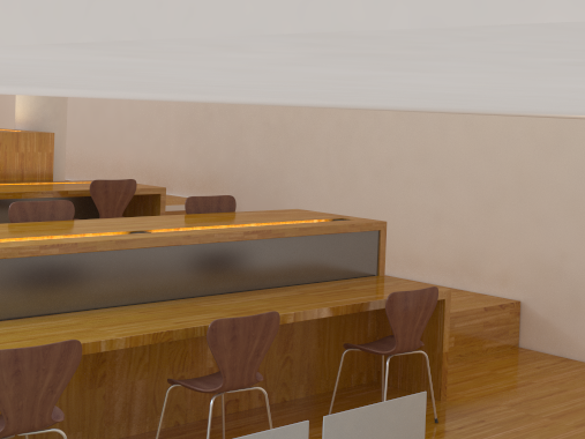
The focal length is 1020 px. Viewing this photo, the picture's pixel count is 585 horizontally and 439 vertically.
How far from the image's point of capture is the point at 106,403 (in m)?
4.74

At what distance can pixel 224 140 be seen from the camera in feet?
30.3

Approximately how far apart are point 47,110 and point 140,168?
6.29 ft

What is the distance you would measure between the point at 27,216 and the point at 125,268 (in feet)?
2.94

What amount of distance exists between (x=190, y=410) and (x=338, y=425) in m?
2.18

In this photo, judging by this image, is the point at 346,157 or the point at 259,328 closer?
the point at 259,328

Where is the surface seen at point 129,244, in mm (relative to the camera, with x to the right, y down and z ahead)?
(-756, 114, 4767)

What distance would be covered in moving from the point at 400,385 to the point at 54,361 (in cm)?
268

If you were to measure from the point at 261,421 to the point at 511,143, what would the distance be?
2912 mm

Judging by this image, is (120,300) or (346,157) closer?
(120,300)

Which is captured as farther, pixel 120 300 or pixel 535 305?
pixel 535 305

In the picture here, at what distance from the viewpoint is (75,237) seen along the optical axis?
15.9 feet

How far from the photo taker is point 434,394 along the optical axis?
5.68m

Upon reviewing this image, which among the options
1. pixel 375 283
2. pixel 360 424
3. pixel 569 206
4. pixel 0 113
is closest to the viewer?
pixel 360 424

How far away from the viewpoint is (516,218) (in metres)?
7.02

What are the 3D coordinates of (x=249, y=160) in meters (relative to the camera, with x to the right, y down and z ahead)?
(-0.38, -0.53, 9.01)

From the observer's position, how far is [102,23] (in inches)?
8.0

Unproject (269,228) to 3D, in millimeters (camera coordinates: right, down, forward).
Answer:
(-122, 44, 5420)

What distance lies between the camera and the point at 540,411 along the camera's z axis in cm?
553

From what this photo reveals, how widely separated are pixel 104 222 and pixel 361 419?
264 cm

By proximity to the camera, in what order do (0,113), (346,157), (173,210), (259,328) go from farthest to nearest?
(0,113) > (173,210) > (346,157) > (259,328)

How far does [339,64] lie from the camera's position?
26 centimetres

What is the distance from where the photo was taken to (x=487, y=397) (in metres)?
5.76
